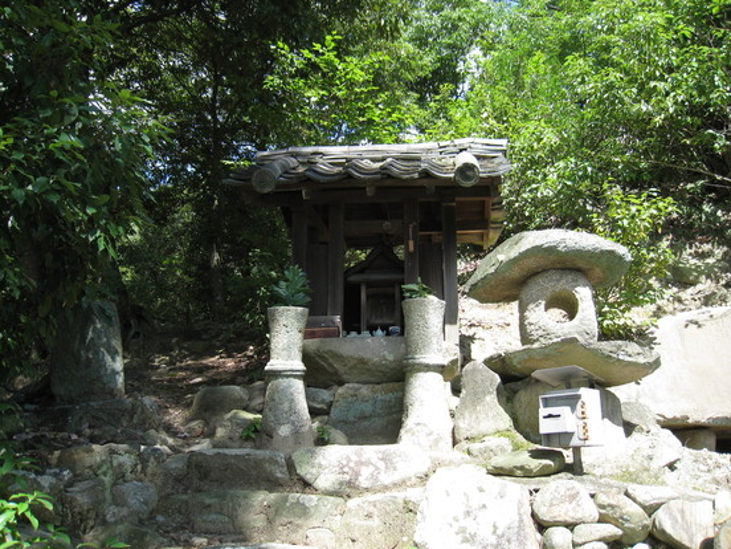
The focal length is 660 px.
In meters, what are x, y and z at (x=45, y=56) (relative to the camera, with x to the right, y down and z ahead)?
(-1.99, -1.36, 4.15)

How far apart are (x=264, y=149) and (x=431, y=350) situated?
7318 mm

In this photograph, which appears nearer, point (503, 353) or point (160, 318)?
point (503, 353)

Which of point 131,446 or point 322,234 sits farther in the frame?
point 322,234

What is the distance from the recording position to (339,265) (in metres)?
6.83

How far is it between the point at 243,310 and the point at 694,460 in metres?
6.18

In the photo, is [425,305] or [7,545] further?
[425,305]

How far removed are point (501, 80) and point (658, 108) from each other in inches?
183

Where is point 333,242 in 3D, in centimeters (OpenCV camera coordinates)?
(-34, -34, 687)

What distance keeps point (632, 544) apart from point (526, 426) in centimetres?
171

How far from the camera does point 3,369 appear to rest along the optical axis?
4.43m

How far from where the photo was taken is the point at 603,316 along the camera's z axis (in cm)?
789

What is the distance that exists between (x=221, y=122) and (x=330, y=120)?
118 inches

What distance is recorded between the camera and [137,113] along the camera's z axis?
4433 millimetres

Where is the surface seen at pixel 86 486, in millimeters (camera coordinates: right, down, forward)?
(-1892, 1434, 4540)

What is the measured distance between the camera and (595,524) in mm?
4317

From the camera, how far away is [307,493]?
4934mm

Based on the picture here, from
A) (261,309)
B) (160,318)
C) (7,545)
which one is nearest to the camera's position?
(7,545)

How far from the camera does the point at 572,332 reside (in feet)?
19.7

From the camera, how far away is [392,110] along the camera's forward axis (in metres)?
10.9

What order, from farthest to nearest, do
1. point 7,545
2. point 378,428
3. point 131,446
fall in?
point 378,428
point 131,446
point 7,545

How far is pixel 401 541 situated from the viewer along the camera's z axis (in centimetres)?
448

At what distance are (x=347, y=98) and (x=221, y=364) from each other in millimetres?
4293
